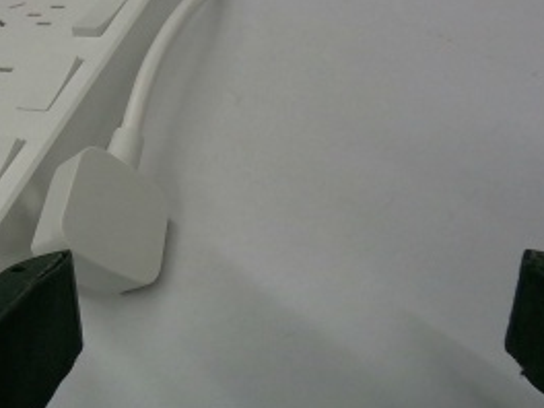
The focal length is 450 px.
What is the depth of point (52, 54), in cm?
18.1
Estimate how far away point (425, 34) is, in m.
0.192
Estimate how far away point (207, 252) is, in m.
0.147
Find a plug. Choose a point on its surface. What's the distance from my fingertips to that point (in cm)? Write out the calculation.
Where the fingertips would meet: at (286, 260), depth ~ 11.2 cm
Plug: at (104, 217), depth ~ 12.7 cm
Forward = object depth - fingertip depth = 12.7 - 11.2 = 1.5 cm
Right of the fingertips ~ -5.0 cm
Down from the fingertips ~ -1.1 cm
Distance = sqrt(forward**2 + right**2 + down**2) = sqrt(1.5**2 + (-5.0)**2 + (-1.1)**2) = 5.3 cm
